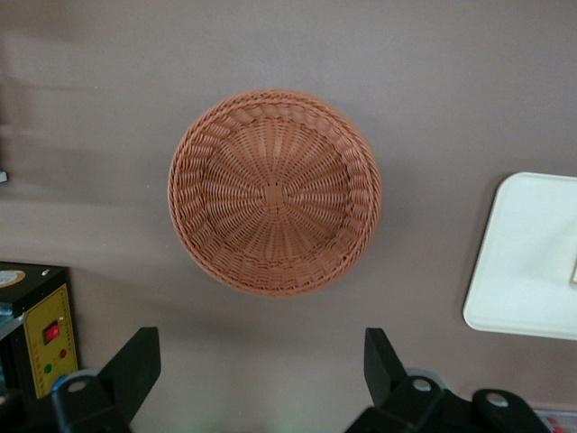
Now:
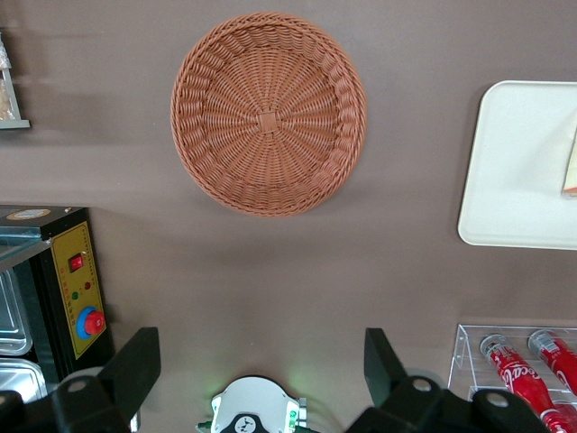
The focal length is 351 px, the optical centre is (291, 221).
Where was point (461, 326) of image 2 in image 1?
hidden
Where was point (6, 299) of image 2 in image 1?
out of view
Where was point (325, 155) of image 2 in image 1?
[332, 233]
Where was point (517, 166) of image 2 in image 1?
[527, 255]
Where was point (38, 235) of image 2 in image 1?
[9, 312]
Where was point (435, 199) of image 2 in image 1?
[441, 282]
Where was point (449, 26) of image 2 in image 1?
[470, 113]
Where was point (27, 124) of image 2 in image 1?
[4, 177]
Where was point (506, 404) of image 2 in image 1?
on the gripper
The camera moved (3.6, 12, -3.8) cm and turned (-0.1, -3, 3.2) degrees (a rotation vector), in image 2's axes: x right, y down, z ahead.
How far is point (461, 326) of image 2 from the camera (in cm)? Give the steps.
Same point in image 1: hidden, so can't triangulate
Estimated depth ≈ 65.7 cm
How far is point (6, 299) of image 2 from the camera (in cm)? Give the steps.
Same point in image 1: out of view, so can't triangulate
Estimated depth ≈ 56.7 cm
